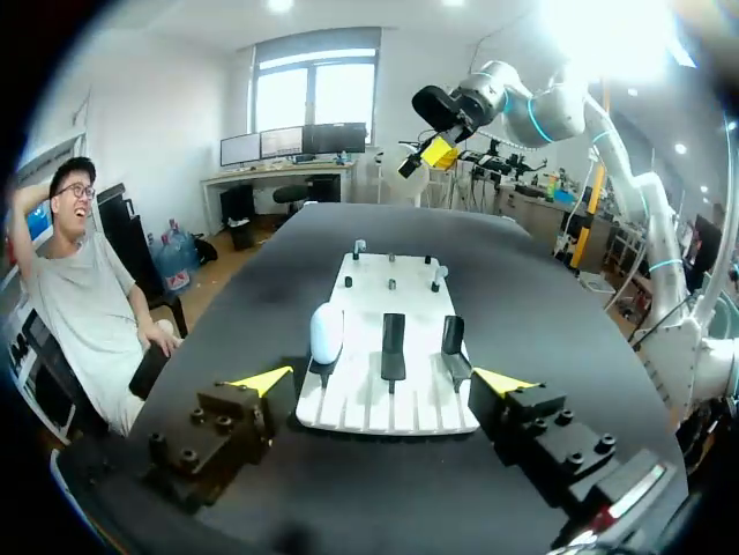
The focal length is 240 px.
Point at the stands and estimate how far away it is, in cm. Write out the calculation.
Location: (394, 345)
Edges: (393, 313), (393, 392)
Apparent size = 392 - 313 = 79 px
Physical size: about 7.3 cm
Distance from the camera = focal length * physical size / apparent size = 240 * 7.3 / 79 = 22.2 cm
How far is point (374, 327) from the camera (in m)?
0.267
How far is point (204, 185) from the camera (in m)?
2.001
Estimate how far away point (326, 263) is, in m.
0.401
